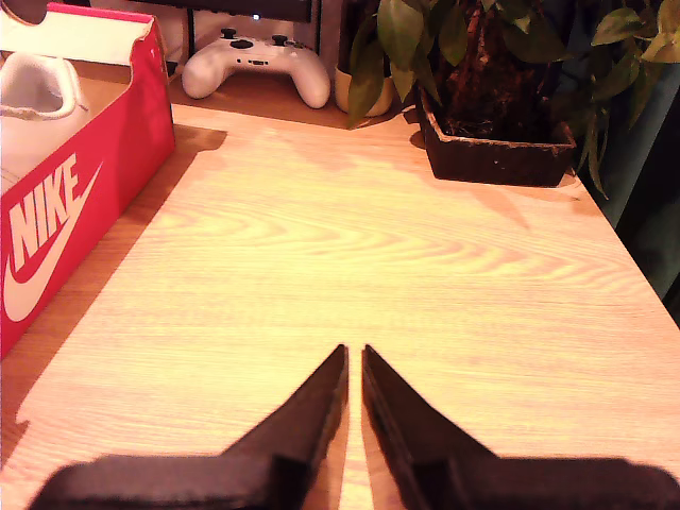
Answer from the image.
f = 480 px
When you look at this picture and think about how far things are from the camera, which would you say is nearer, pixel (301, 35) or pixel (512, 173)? Pixel (512, 173)
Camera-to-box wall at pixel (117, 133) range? Around 331 mm
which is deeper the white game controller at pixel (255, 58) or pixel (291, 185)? The white game controller at pixel (255, 58)
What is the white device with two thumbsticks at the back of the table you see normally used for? It is a game controller, used for playing video games.
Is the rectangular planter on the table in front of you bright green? No, the rectangular planter is dark, close to black.
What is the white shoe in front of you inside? A red Nike box
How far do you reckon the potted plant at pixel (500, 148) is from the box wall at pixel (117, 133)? Around 296 mm
